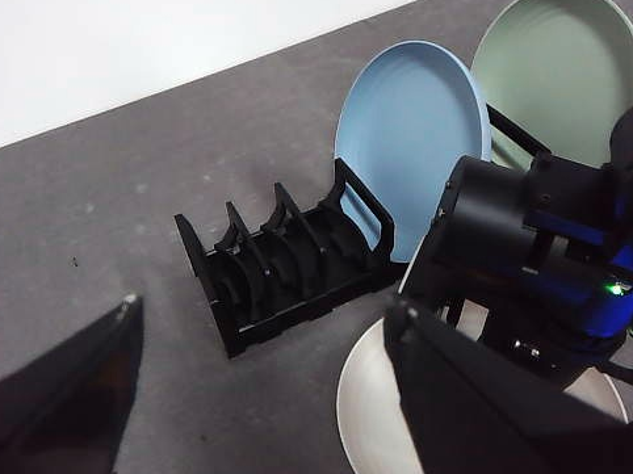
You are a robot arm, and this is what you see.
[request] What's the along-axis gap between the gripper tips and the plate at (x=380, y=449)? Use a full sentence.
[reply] Ignoring sideways offset, the plate at (x=380, y=449) is ahead of the fingertips along the tool axis by 240 mm.
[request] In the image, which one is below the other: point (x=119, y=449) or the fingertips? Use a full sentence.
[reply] Point (x=119, y=449) appears below the fingertips in the image.
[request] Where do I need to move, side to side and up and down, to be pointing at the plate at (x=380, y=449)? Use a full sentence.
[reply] You point straight at the plate at (x=380, y=449) after moving 86 mm to the right and 267 mm down.
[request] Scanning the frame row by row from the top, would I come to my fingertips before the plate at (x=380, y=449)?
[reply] Yes.
